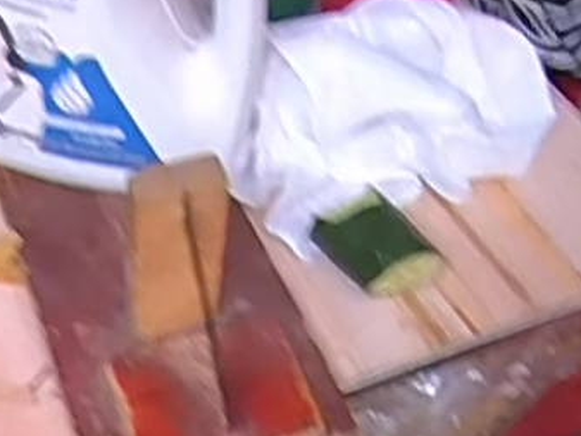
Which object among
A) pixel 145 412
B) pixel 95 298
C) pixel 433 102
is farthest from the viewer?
pixel 433 102

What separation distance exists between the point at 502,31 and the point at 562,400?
502 millimetres

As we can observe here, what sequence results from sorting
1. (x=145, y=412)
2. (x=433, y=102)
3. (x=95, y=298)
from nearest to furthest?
(x=145, y=412) < (x=95, y=298) < (x=433, y=102)

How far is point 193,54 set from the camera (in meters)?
0.497

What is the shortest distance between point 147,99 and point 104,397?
0.140 metres

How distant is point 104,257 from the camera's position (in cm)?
50.7

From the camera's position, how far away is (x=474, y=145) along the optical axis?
0.561m

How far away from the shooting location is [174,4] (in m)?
0.497

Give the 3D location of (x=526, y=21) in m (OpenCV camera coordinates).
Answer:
(0.243, -0.202, 1.098)

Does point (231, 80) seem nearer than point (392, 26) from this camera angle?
Yes

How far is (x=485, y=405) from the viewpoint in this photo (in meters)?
1.000

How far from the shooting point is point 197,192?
16.31 inches

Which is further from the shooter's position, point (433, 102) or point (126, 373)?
point (433, 102)

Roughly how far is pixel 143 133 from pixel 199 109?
0.096 ft

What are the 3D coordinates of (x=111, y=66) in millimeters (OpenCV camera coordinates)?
(-82, -70, 474)

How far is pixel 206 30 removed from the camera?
50.8cm

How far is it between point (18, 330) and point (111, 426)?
8.4cm

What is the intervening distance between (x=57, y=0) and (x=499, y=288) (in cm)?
26.3

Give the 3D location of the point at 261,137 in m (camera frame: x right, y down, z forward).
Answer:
(-0.016, -0.043, 0.556)

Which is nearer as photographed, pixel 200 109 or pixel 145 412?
pixel 145 412

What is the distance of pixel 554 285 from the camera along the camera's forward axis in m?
0.543

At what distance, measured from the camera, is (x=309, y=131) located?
571 millimetres

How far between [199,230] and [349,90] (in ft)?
0.528
